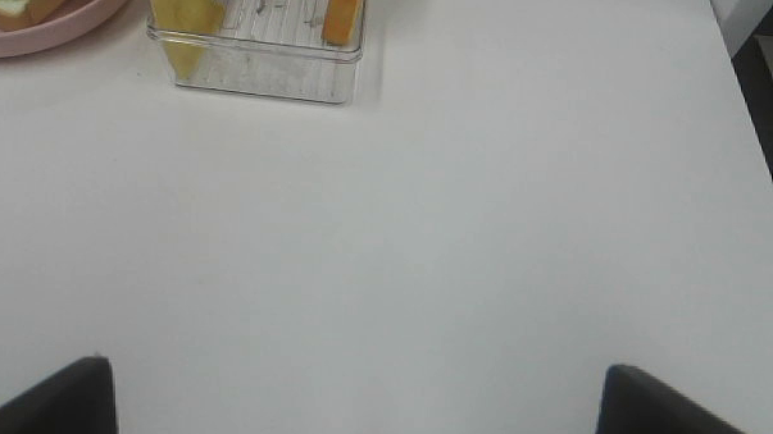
Please report the left/right offset of the tray @ <260, 64> from the gripper. I need it in cm. Round it. left 6 centimetres
how far forward along the tool axis is the tray @ <260, 64> relative to the finger tips
I need it in cm. Round it. around 31 centimetres
In the wrist cam view, is the tray @ <260, 64> up or down from where the gripper points, and by how much in cm? Round it. up 3 centimetres
